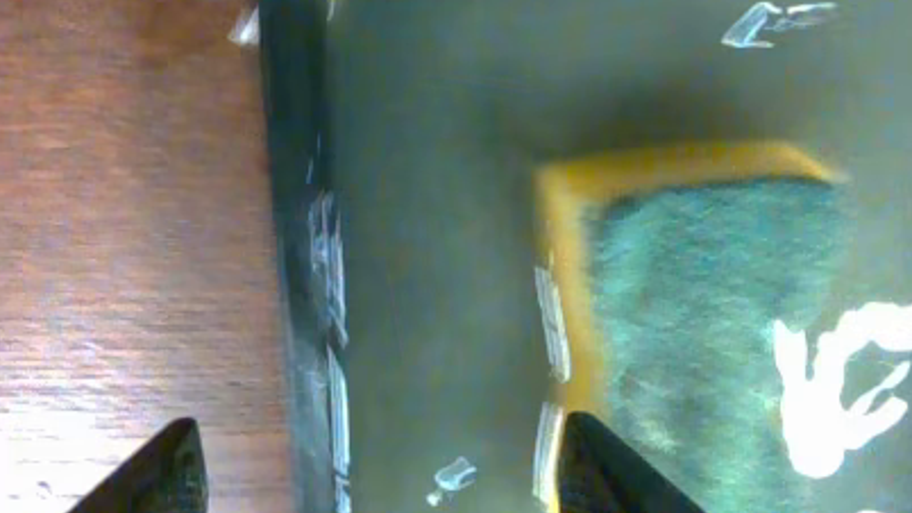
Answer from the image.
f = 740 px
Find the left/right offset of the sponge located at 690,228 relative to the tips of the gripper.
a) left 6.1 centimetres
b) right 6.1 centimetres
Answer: b)
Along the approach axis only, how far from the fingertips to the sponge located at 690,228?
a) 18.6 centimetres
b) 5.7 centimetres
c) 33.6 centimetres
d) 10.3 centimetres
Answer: b)
